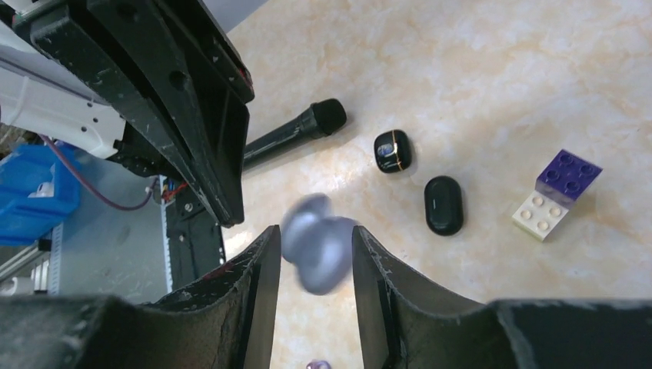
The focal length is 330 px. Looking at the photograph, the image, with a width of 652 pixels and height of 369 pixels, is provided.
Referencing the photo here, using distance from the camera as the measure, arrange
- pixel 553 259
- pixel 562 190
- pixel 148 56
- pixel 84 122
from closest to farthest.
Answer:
pixel 148 56 < pixel 562 190 < pixel 553 259 < pixel 84 122

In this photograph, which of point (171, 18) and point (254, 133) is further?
point (254, 133)

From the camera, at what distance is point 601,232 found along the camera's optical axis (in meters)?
0.30

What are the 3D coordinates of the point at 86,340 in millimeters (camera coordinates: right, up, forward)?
(-23, -14, 31)

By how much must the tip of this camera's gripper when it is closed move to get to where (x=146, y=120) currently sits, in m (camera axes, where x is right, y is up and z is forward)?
(-0.084, 0.053, 0.013)

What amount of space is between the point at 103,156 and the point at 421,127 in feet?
1.44

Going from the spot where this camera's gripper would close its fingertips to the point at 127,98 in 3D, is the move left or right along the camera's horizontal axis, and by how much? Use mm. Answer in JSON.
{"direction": "left", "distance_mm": 90}

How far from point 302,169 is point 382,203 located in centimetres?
13.6

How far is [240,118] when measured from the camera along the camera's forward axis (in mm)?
213

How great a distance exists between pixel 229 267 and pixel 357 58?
45.5cm

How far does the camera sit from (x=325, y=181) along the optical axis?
18.24 inches

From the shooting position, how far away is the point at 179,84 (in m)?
0.16

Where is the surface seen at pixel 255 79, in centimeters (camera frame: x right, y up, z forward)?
(-12.6, 19.1, 59.0)

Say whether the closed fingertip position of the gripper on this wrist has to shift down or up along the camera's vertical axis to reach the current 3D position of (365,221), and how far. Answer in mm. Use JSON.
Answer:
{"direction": "down", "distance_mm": 24}

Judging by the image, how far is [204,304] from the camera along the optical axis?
0.218 ft

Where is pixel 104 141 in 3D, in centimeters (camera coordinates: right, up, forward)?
(-30.5, 6.3, 45.2)

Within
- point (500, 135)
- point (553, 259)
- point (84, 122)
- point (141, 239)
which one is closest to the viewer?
point (553, 259)

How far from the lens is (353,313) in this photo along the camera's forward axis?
39.7 cm

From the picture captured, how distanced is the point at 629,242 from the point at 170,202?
637mm

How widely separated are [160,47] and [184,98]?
2.4 cm

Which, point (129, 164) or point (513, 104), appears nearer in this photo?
point (513, 104)

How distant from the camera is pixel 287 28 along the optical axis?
1.912 ft

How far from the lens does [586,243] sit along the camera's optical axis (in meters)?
0.31

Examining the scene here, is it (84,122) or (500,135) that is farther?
(84,122)

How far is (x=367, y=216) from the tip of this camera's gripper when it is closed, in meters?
0.28

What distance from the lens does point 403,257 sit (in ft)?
1.26

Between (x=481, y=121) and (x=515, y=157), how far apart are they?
0.06 meters
